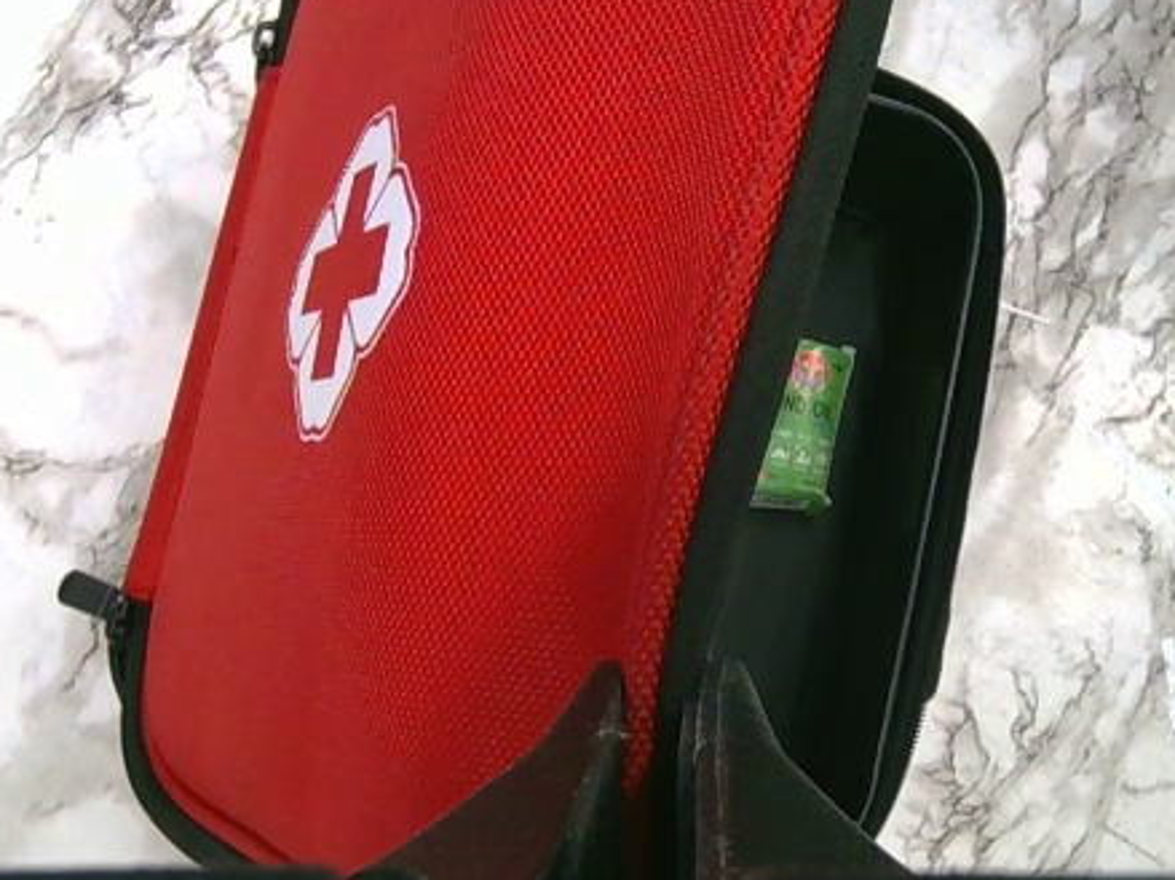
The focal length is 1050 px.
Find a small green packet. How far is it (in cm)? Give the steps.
Pixel: (801, 423)
Edges: (788, 509), (818, 343)
Span in pixels = √((818 - 788)² + (509 - 343)²) = 169 px
Actual span ≈ 5.9 cm
Distance = focal length × actual span / span in pixels = 1050 × 5.9 / 169 = 36.7 cm
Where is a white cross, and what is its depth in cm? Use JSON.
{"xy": [351, 276], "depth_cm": 20.2}
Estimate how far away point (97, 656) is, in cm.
36.3
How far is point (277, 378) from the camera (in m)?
0.229
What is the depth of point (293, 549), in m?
0.207
